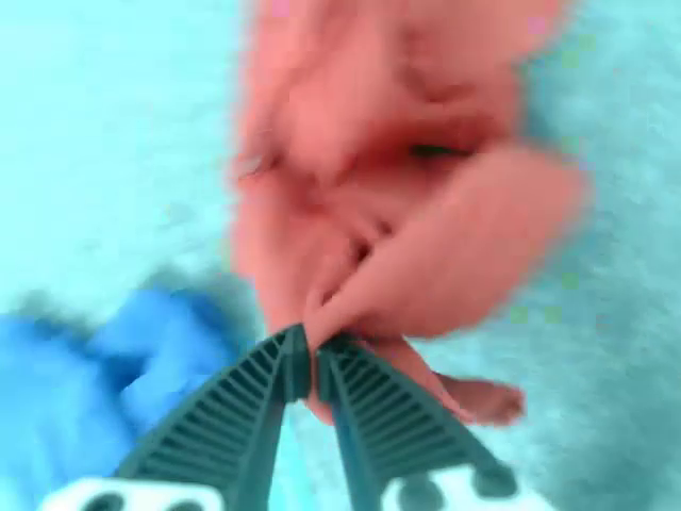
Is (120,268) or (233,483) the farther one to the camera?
(120,268)

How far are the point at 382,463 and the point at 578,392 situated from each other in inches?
8.10

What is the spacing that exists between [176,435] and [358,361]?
44 millimetres

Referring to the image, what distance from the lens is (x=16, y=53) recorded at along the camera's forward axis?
0.898 ft

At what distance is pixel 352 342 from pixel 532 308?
154mm

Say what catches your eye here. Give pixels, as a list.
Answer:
- red shirt (394, 201)

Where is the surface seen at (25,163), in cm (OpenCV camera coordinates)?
(-17.9, -5.1, 28.4)

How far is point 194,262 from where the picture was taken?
0.28 metres

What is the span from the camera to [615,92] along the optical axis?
23.1cm

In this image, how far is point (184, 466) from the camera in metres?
0.08

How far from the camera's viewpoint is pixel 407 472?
0.264ft

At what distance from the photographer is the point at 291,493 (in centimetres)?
27.2

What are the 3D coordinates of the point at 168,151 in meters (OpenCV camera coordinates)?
(-0.091, -0.055, 0.271)

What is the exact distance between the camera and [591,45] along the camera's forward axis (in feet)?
0.75

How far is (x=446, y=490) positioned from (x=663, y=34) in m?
0.24

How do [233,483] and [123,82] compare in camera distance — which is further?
[123,82]

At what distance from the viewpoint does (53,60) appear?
27.1 centimetres
